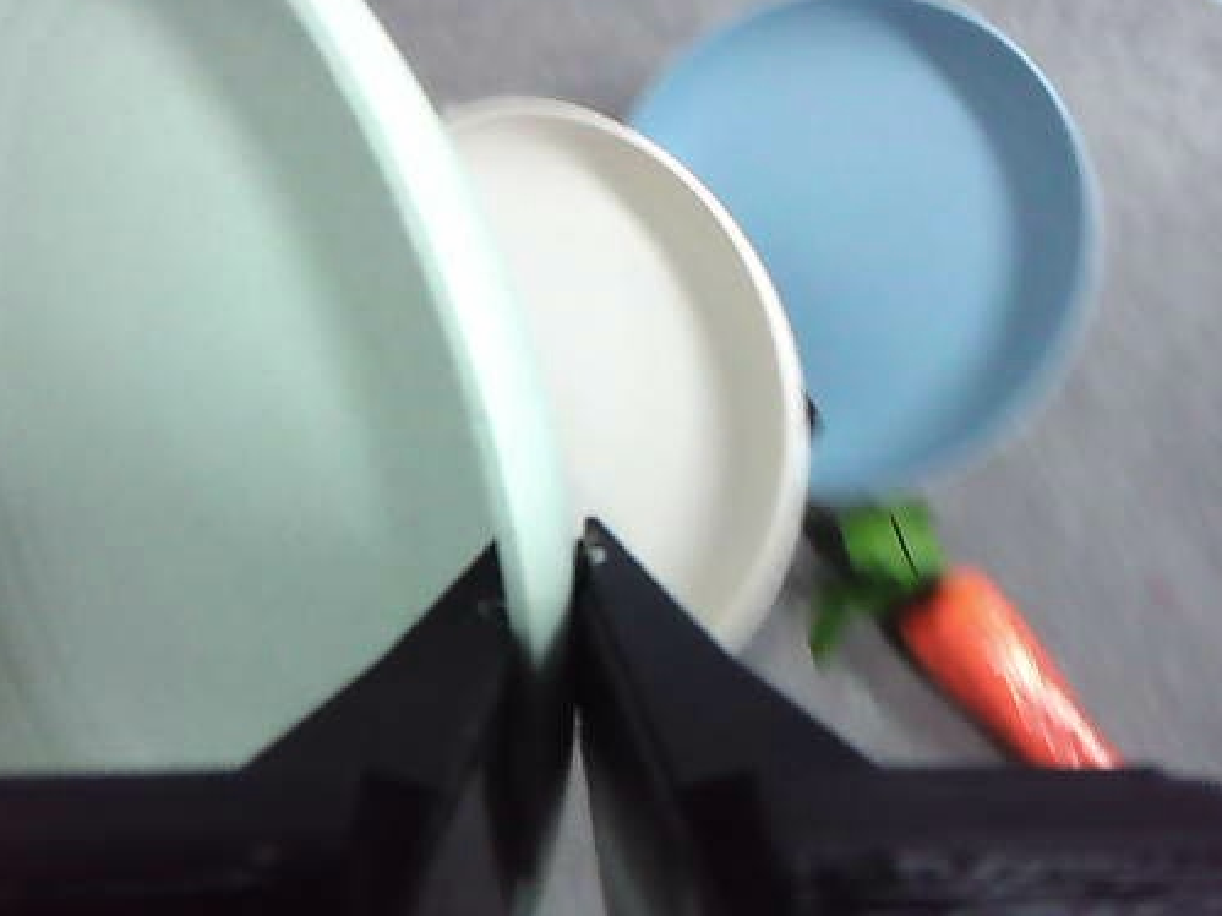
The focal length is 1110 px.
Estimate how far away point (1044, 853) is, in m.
0.053
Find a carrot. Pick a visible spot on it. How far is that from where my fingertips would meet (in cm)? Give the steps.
Where the fingertips would meet: pixel (553, 556), depth ~ 13.3 cm
Carrot: pixel (968, 638), depth ~ 41.0 cm
Ahead = object depth - fingertip depth = 41.0 - 13.3 = 27.7 cm
Right of the fingertips ~ 15.2 cm
Down from the fingertips ~ 8.6 cm
Straight-line distance = sqrt(ahead**2 + right**2 + down**2) = sqrt(27.7**2 + 15.2**2 + 8.6**2) = 32.7 cm
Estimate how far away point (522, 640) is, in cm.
10.3
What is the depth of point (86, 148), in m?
0.178
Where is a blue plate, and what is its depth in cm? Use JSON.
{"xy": [892, 153], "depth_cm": 42.1}
